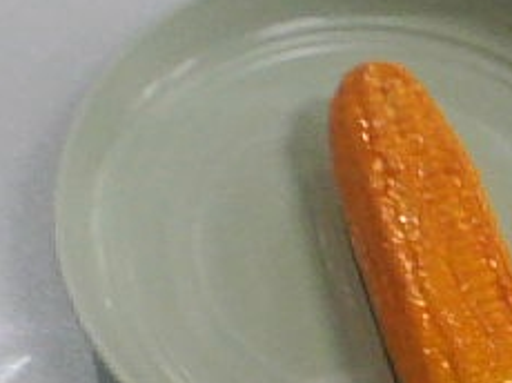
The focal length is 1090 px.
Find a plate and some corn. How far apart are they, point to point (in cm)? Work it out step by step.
Plate: at (205, 252), depth ≈ 33.0 cm
Corn: at (473, 359), depth ≈ 27.8 cm
Offset in the image plane ≈ 7.9 cm
Depth offset = 33.0 - 27.8 = 5.2 cm
Straight-line distance = √(offset in the image plane² + depth offset²) = √(7.9² + 5.2²) = 9.5 cm
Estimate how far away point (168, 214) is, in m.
0.334
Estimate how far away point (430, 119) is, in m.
0.315
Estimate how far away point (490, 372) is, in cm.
27.7
